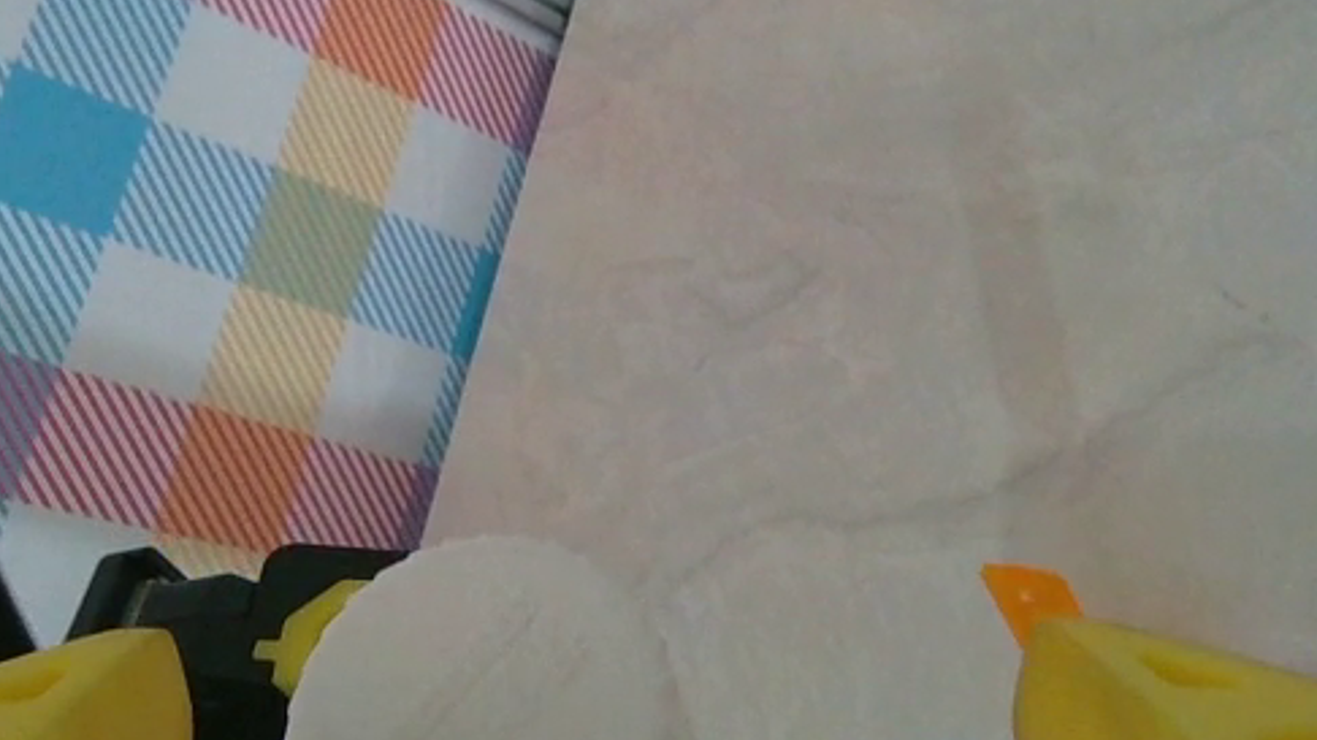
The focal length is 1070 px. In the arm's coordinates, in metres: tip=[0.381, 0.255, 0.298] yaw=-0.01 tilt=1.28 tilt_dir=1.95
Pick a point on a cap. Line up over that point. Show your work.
Cap: at (486, 714)
Spot straight below the gripper: below the picture
Error right in the picture ≈ -0.021 m
Error up in the picture ≈ 0.002 m
Picture right, in the arm's axes = (cos(yaw), sin(yaw)) = (cos(-0.01), sin(-0.01)) = (1.000, -0.010)
Picture up, in the arm's axes = (-sin(yaw), cos(yaw)) = (0.010, 1.000)
Move = error right * picture right + error up * picture up = -0.021 * (1.000, -0.010) + 0.002 * (0.010, 1.000) = (-0.021, 0.002) m
Goal = tip + move = (0.381, 0.255) + (-0.021, 0.002) = (0.360, 0.257) m
Distance to move = sqrt((-0.021)^2 + 0.002^2) = 0.021 m
Lined up before moving (within 0.02 m)? 0.021 >= 0.02, so no
